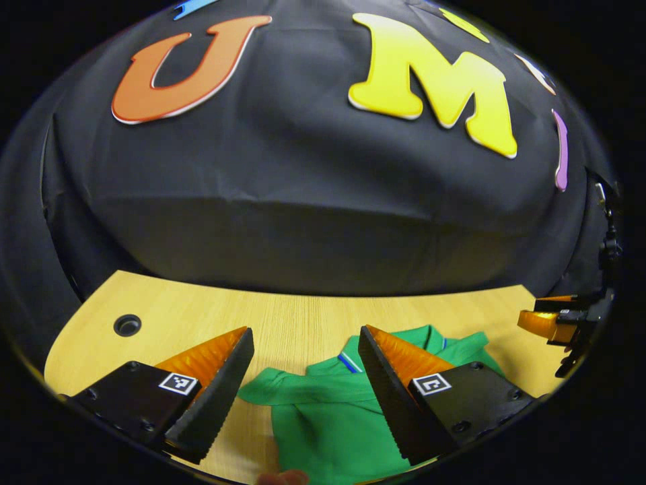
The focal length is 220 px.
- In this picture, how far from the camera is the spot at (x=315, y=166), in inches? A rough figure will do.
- 10 inches.
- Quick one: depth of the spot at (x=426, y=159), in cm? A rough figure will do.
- 26 centimetres.
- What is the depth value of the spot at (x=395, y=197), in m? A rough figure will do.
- 0.28 metres.
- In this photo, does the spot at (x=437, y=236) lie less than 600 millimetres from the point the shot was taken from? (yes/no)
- Yes.
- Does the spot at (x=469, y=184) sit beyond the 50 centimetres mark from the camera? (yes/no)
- No.
